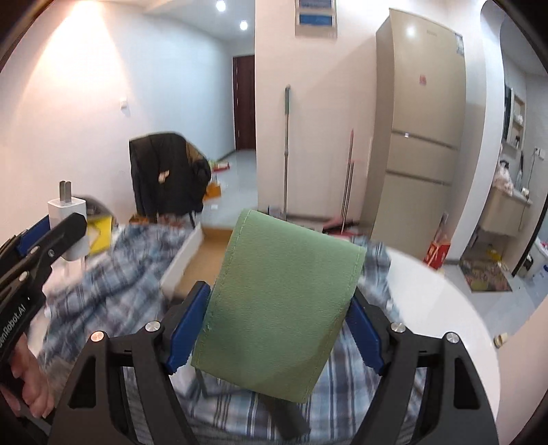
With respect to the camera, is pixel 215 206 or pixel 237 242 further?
pixel 215 206

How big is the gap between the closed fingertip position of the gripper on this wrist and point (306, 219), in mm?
1792

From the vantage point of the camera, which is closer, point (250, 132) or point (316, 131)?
point (316, 131)

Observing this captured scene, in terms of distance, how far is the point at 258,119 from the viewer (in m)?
1.523

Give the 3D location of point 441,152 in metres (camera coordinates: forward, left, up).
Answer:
(0.901, -1.010, 0.458)

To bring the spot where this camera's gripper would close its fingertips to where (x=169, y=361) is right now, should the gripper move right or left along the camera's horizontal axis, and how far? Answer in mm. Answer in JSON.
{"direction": "left", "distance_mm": 38}

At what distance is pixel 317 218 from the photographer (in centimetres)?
186.5

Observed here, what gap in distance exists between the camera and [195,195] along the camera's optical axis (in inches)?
60.04

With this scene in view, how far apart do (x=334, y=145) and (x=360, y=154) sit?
0.226 m

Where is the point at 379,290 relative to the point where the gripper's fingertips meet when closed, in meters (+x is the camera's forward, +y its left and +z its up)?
(0.202, -0.190, -0.074)

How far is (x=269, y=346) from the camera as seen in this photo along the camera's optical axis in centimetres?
9.4

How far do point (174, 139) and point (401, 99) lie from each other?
4.884ft

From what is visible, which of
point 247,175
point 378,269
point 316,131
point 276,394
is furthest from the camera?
point 247,175

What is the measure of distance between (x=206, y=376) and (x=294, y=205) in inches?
66.80

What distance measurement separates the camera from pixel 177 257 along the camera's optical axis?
0.376 meters

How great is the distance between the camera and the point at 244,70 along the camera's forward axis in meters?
3.355

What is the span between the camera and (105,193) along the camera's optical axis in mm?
1417

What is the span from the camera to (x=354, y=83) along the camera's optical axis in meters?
1.203

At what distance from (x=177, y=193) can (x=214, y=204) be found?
0.848 m

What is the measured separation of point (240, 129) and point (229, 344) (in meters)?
4.572

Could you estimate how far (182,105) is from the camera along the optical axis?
7.475 ft

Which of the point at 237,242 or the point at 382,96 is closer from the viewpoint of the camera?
the point at 237,242

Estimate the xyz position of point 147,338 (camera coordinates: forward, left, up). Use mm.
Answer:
(61, 47, -41)

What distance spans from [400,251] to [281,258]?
1560mm

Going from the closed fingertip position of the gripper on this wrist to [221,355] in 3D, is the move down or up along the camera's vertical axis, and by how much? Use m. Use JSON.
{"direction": "down", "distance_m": 0.030}

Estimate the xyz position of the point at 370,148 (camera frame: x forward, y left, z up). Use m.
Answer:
(1.439, -0.759, 0.628)

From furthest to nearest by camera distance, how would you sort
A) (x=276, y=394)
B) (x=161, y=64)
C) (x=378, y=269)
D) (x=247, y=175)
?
(x=247, y=175)
(x=161, y=64)
(x=378, y=269)
(x=276, y=394)
